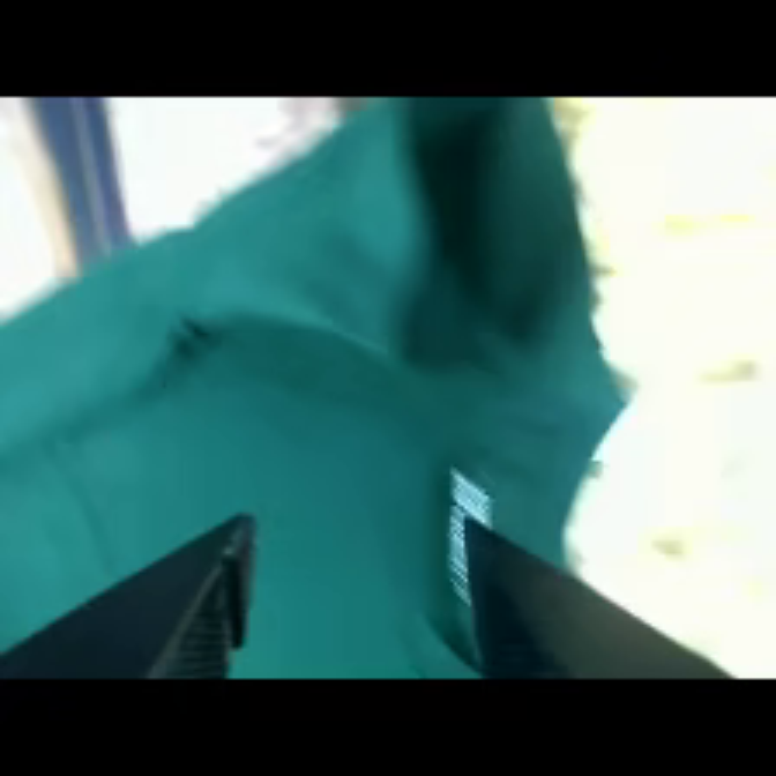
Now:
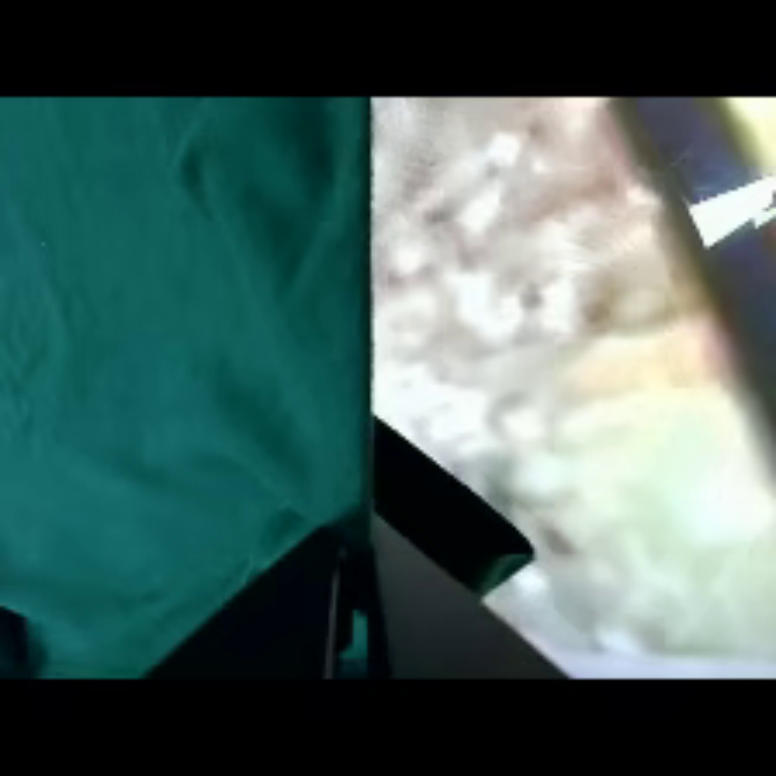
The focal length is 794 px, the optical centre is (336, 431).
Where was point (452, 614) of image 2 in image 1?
on the gripper
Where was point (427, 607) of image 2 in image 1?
on the gripper
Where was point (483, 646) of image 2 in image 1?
on the gripper
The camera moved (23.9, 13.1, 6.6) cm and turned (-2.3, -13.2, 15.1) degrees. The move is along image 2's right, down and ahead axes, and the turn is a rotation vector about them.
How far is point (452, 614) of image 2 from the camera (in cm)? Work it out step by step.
Match in image 1: it moves with the camera, so can't triangulate
Depth by eye ≈ 13.9 cm
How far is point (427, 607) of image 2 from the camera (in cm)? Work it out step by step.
Match in image 1: it moves with the camera, so can't triangulate
Depth by eye ≈ 14.2 cm
